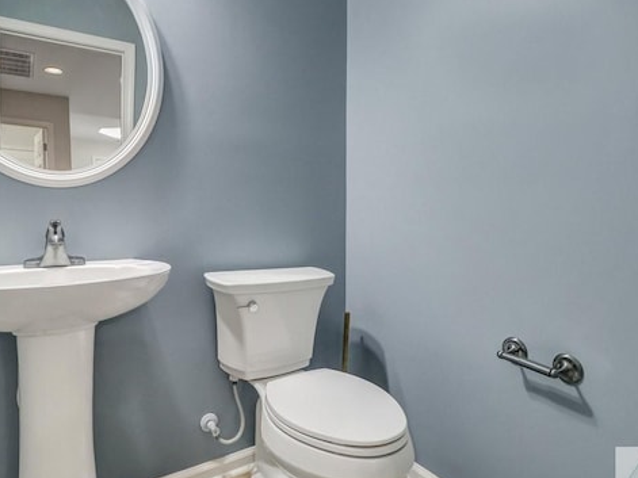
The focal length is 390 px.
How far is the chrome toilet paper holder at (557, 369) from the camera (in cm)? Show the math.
Edges: (501, 344), (584, 376)
Real span: about 23.3 cm
Apparent span = sqrt((584 - 501)^2 + (376 - 344)^2) = 89 px
Distance = focal length * real span / apparent span = 390 * 23.3 / 89 = 102.1 cm
